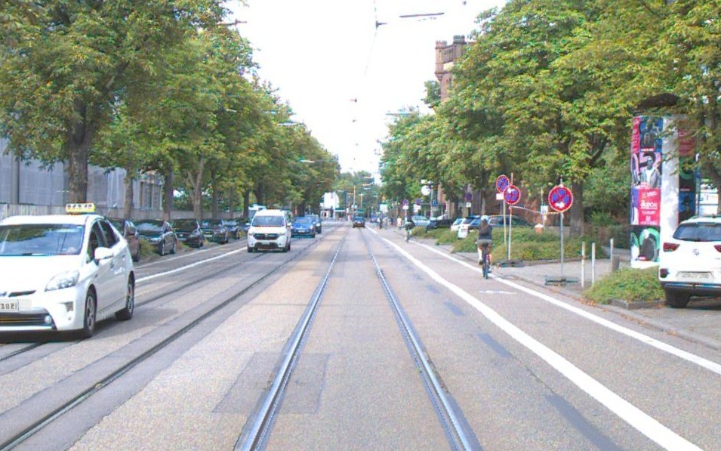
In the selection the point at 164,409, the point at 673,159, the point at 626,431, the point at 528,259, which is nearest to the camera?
the point at 626,431

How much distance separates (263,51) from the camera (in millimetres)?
66489

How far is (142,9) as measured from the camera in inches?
1374

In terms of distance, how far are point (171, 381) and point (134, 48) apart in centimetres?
2545

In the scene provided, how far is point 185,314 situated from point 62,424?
403 inches

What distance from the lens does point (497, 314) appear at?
19.9 metres

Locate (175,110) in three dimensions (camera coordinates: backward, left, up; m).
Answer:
(-46.49, 7.04, 4.17)

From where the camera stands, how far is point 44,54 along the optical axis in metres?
32.7

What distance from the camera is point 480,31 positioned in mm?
44822

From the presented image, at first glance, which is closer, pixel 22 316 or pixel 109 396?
pixel 109 396

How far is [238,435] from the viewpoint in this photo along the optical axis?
27.9 feet

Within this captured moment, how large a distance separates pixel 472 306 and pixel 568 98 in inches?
1049

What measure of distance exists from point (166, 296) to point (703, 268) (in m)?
10.0

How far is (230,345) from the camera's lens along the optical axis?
14444 mm

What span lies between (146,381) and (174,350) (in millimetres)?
2737

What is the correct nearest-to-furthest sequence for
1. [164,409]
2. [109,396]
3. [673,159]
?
1. [164,409]
2. [109,396]
3. [673,159]

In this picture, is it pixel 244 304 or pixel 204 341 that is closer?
pixel 204 341

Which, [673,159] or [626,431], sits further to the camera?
[673,159]

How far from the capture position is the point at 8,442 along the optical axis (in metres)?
8.31

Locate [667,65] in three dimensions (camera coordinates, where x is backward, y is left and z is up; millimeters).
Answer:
(-24857, -6277, 3116)

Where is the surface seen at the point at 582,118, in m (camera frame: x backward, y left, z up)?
(-41.65, -7.60, 3.49)

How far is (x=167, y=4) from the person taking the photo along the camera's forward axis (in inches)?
1353

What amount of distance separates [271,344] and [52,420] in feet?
17.8
